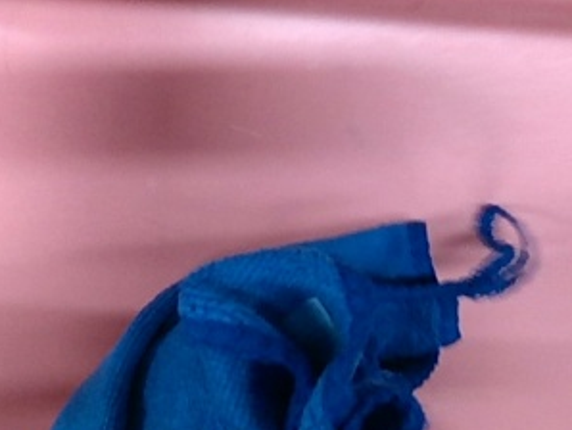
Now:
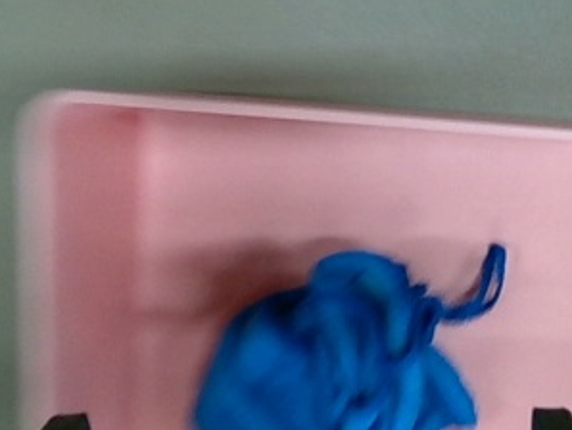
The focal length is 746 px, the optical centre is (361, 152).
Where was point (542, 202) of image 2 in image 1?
[558, 140]
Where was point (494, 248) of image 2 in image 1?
[487, 209]
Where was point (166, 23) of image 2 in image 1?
out of view
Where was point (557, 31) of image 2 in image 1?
out of view
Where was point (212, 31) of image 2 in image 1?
out of view
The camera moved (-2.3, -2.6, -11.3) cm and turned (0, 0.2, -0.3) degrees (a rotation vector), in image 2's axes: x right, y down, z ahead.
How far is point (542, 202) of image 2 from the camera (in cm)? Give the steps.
In image 1: (558, 140)
Lens distortion: small
Corrected for the turn = (558, 140) rotated by (0, -0.2, 0.3) degrees = (555, 141)
Shift in y = 141 − 202 = -61 px
Pixels from centre = 141 − 152 = -11 px
Depth = (focal length × move down − pixels from centre × move ahead) ÷ shift = (746 × (-2.6) − (-11) × (-11.3)) ÷ (-61) = (-1939.6 − 124.3) ÷ (-61) = -2063.9 ÷ (-61) = 33.8 cm
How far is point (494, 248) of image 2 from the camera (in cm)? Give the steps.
In image 1: (487, 209)
Lens distortion: small
Corrected for the turn = (487, 209) rotated by (0, -0.2, 0.3) degrees = (484, 210)
Shift in y = 210 − 248 = -38 px
Pixels from centre = 210 − 152 = 58 px
Depth = (focal length × move down − pixels from centre × move ahead) ÷ shift = (746 × (-2.6) − 58 × (-11.3)) ÷ (-38) = (-1939.6 − (-655.4)) ÷ (-38) = -1284.2 ÷ (-38) = 33.8 cm
